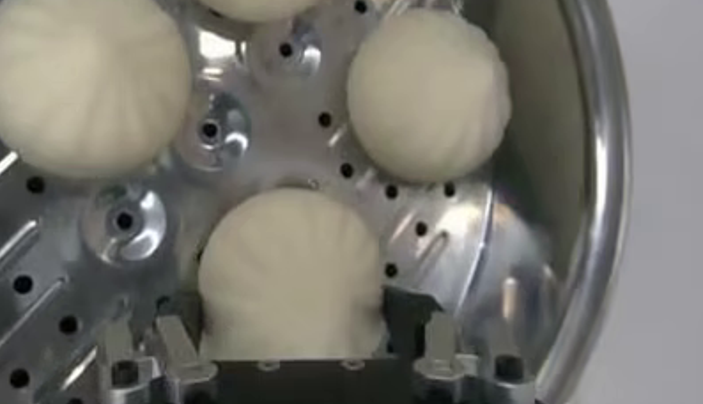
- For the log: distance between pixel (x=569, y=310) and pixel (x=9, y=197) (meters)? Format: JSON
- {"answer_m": 0.209}
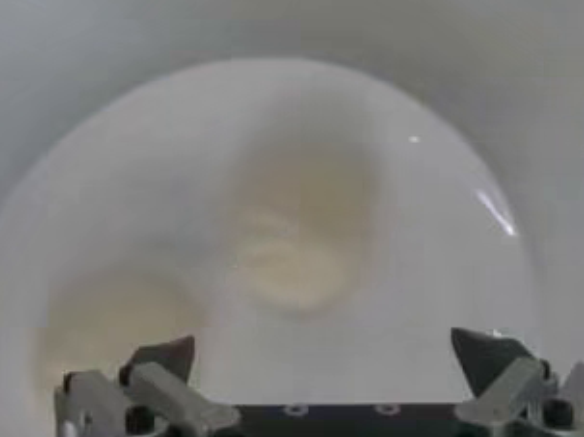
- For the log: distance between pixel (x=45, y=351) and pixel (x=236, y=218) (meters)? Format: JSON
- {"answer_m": 0.110}
